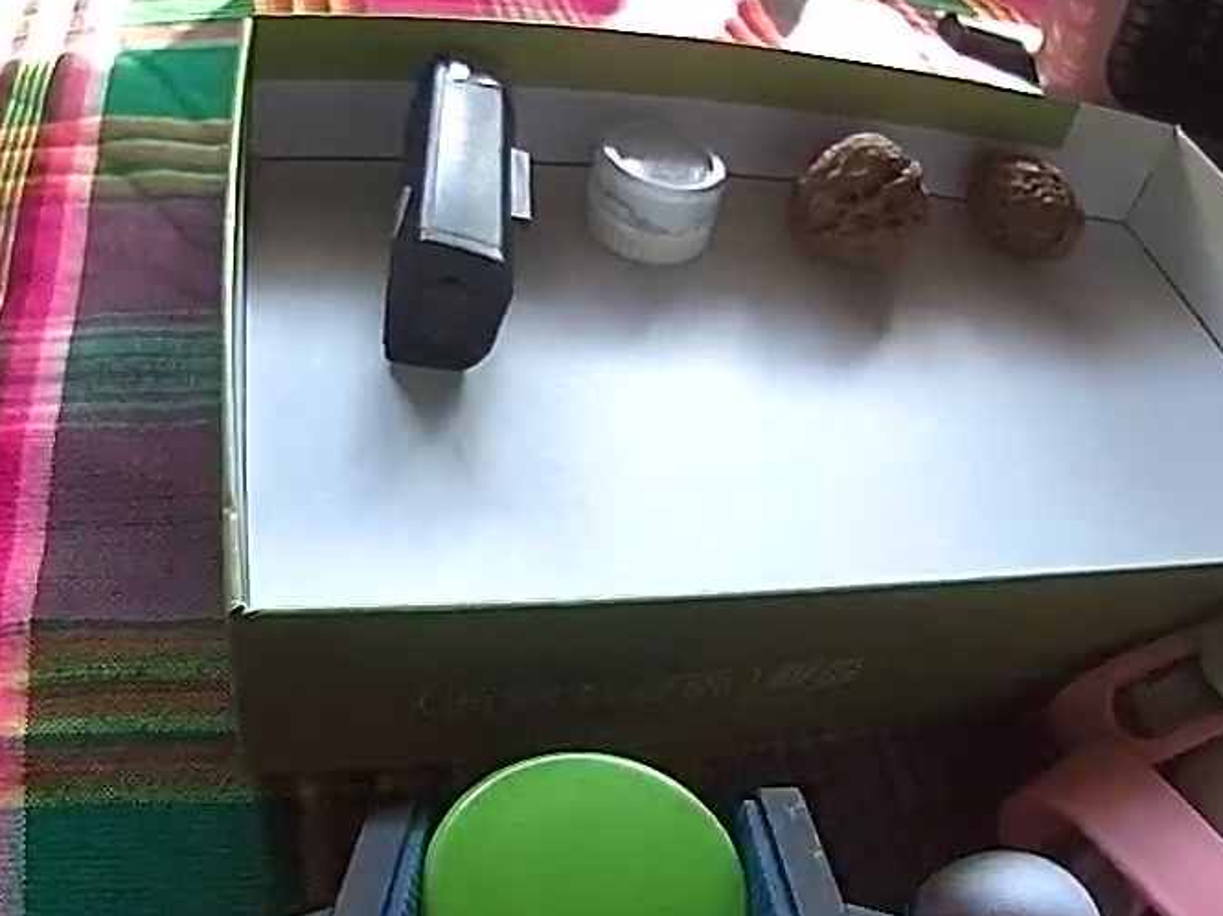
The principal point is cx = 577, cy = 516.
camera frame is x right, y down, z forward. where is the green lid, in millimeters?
(0, 33, 99)
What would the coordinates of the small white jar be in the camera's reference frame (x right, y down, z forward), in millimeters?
(14, -66, 213)
